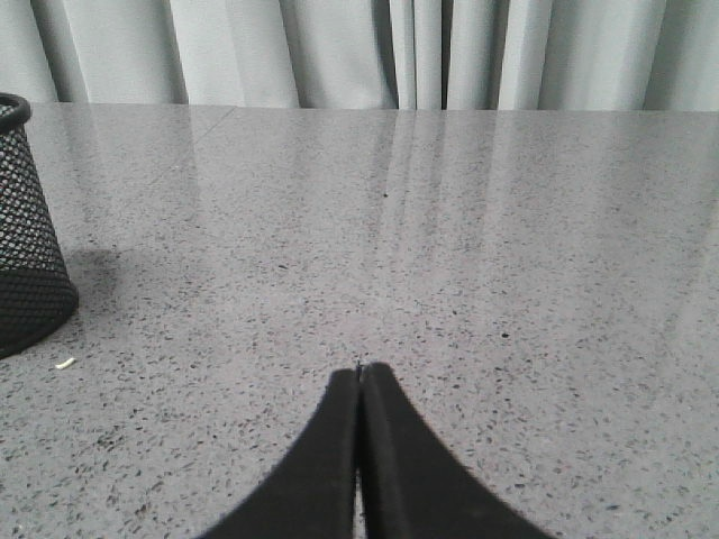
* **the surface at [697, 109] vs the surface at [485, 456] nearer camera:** The surface at [485, 456].
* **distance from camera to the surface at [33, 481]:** 185 millimeters.
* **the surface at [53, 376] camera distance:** 230 millimeters.
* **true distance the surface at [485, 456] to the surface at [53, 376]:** 176 millimeters.
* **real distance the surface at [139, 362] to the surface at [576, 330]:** 197 millimeters.
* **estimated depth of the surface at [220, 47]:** 615 millimeters.
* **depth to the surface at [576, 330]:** 257 millimeters.
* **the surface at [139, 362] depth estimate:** 238 millimeters.
